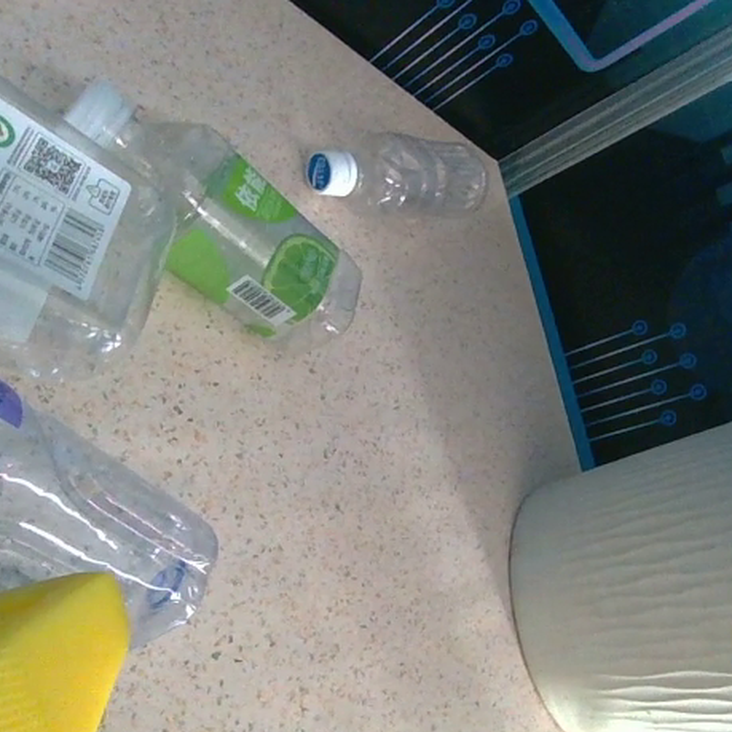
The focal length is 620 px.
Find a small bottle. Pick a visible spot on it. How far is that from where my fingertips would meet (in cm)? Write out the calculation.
Where the fingertips would meet: at (429, 609), depth ≈ 9.3 cm
Small bottle: at (401, 174), depth ≈ 45.2 cm
Ahead = object depth − fingertip depth = 45.2 − 9.3 = 35.9 cm
Right of the fingertips ≈ -1.6 cm
Down from the fingertips ≈ -18.5 cm
Total distance = √(ahead² + right² + down²) = √(35.9² + (-1.6)² + (-18.5)²) = 40.4 cm
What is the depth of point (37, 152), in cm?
22.4
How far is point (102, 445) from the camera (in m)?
0.263
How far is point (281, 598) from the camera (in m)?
0.311
